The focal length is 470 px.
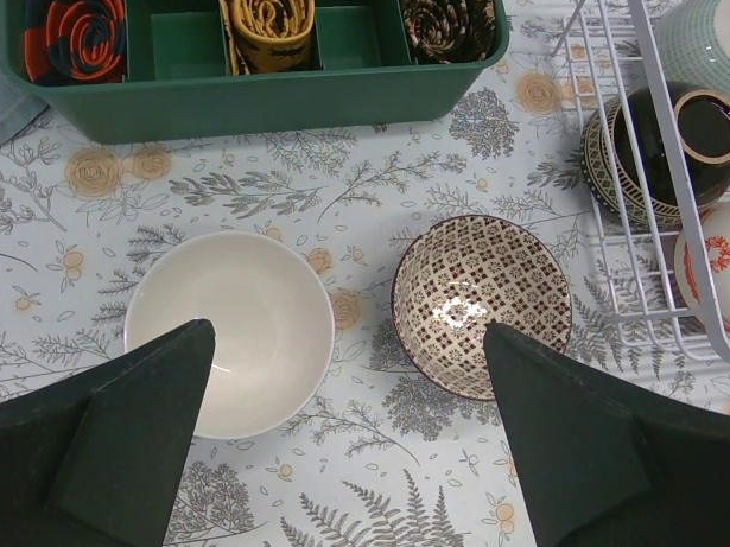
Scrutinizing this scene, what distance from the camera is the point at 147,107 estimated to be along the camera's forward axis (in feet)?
0.938

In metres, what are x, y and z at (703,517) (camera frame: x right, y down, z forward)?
(0.044, 0.032, 0.061)

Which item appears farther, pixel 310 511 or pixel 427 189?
pixel 427 189

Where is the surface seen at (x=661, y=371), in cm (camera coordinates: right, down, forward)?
(23.1, 7.7, 36.4)

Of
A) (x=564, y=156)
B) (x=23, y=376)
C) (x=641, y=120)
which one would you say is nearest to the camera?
(x=23, y=376)

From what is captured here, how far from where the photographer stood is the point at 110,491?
0.087 metres

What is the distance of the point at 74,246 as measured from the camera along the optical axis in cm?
31.7

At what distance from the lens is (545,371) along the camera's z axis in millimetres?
106

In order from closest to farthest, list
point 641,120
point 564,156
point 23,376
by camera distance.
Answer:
point 23,376, point 641,120, point 564,156

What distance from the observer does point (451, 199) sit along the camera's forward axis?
36.6cm

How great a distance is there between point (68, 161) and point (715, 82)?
0.485 meters

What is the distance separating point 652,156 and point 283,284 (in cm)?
26.4

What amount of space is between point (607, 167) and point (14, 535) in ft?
1.232

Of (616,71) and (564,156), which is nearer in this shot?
(616,71)

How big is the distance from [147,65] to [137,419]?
0.307 meters

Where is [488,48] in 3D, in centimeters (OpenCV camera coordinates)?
(8.2, -15.0, 31.0)

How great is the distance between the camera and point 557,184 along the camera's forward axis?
1.255 feet

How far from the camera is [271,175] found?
1.142 feet

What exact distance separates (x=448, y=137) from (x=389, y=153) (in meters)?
0.051

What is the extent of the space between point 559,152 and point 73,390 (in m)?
0.392

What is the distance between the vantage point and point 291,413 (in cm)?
25.5

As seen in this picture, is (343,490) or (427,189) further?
(427,189)

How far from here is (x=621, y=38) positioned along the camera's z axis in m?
0.423
